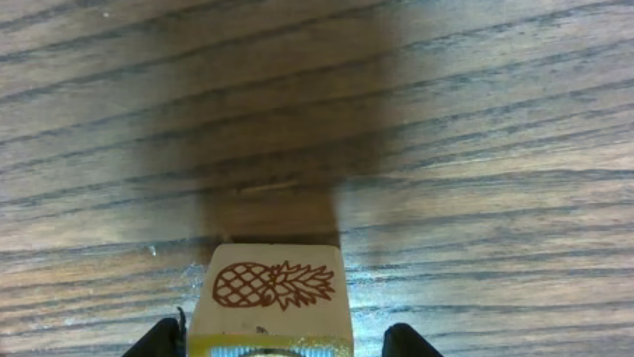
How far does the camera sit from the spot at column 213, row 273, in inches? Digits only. 3.7
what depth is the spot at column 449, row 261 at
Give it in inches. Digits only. 4.4
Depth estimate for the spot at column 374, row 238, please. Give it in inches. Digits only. 4.3
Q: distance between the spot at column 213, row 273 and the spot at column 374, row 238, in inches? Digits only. 1.5
